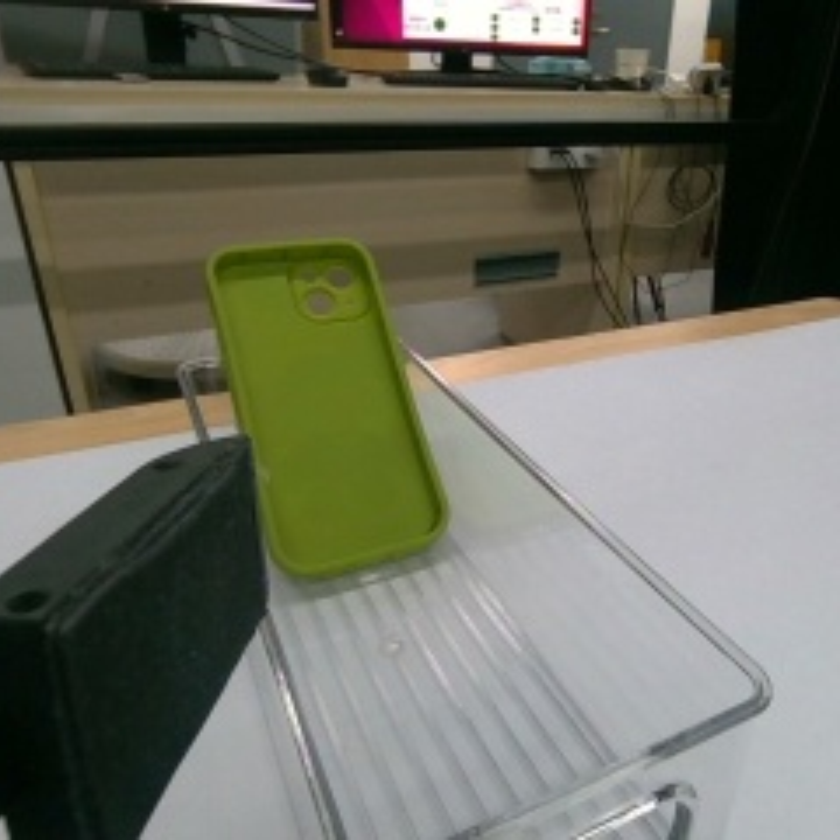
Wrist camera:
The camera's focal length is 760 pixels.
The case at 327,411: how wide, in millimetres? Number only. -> 74
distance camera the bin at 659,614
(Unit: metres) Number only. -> 0.204
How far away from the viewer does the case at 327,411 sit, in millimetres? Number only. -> 333
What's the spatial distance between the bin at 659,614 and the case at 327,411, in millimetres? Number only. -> 187
